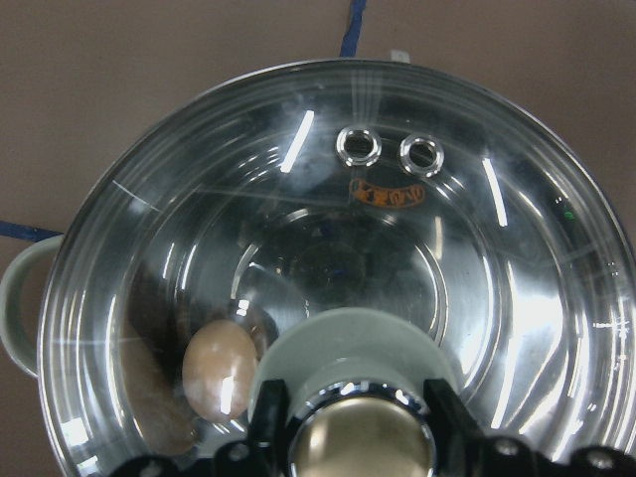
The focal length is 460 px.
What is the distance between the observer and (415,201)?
0.26m

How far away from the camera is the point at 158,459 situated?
106 mm

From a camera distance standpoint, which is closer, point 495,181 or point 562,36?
point 495,181

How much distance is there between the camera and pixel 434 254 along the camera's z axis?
0.28m

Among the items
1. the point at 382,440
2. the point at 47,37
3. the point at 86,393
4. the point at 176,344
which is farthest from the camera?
the point at 47,37

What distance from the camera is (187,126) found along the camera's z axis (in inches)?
7.15

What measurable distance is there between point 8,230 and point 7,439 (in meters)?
0.15

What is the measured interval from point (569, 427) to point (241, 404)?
162 millimetres

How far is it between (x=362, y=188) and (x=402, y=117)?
0.06 meters

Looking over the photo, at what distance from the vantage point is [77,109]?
0.993 ft

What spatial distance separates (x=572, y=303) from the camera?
0.21 m

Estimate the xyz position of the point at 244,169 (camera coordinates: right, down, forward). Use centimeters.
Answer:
(-3.8, -3.2, 22.1)

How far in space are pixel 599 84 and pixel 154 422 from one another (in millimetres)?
336

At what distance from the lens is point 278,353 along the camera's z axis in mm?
157

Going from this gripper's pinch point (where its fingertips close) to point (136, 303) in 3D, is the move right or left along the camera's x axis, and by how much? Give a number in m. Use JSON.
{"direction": "left", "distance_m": 0.095}

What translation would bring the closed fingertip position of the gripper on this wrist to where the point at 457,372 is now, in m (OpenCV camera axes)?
(0.069, 0.022, 0.116)

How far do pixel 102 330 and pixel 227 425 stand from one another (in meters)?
0.09

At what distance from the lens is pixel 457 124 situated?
20.1 cm

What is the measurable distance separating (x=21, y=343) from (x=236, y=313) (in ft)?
0.35

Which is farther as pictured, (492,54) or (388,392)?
(492,54)

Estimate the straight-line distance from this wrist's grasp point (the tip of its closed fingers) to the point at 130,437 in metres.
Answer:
0.11

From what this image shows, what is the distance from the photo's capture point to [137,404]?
0.21m

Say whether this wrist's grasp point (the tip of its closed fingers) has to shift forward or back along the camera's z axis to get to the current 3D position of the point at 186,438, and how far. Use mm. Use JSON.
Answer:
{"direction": "forward", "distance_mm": 67}

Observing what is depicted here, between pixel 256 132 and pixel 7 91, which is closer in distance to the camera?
pixel 256 132

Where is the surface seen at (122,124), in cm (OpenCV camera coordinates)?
(-13.3, -7.3, 30.4)

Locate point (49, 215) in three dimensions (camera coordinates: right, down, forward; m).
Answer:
(-0.186, -0.014, 0.311)

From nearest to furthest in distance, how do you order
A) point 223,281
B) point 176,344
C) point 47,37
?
point 176,344 → point 223,281 → point 47,37
